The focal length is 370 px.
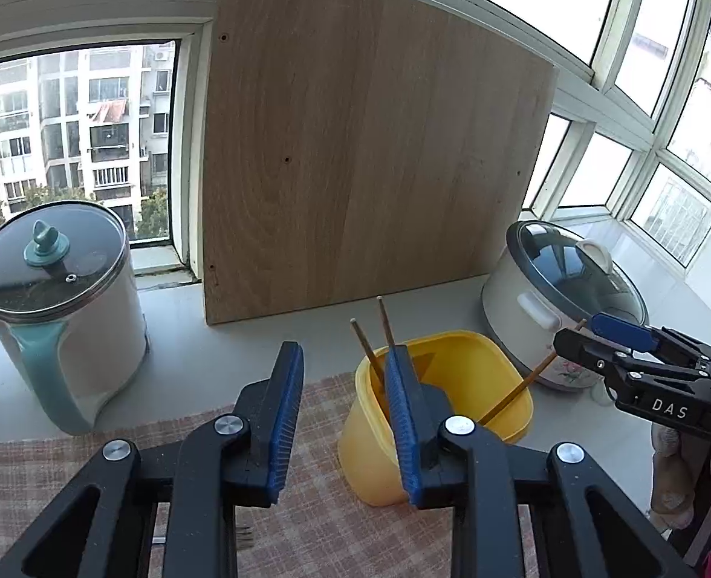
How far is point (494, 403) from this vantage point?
32.2 centimetres

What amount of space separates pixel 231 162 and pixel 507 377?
0.331 metres

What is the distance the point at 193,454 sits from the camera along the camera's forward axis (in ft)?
0.224

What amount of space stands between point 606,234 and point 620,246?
0.076 m

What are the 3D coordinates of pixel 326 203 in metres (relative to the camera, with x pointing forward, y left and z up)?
(0.421, 0.034, 0.099)

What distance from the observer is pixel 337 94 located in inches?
13.72

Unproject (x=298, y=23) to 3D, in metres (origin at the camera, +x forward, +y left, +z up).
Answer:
(0.284, 0.052, 0.250)

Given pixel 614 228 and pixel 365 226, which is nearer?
pixel 365 226

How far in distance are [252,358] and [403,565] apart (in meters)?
0.283

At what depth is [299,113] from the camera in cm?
34.3

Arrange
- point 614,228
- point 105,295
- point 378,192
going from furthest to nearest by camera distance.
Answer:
1. point 614,228
2. point 378,192
3. point 105,295

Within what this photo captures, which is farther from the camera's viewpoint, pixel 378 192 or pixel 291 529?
pixel 378 192

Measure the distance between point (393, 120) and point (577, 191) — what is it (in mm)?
1025

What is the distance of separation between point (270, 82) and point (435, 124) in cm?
22.0

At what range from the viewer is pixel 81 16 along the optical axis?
193 mm

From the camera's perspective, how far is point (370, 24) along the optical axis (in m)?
0.316

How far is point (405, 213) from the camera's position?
49.2 cm

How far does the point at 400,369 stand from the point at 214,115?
0.304 meters

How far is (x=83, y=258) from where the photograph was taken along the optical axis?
0.259m

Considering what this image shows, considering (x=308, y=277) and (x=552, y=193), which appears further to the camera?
(x=552, y=193)

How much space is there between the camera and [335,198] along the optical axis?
42.3 cm

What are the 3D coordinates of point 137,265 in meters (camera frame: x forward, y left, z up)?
(0.447, 0.297, 0.027)

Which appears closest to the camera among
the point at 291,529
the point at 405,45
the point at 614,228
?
the point at 291,529
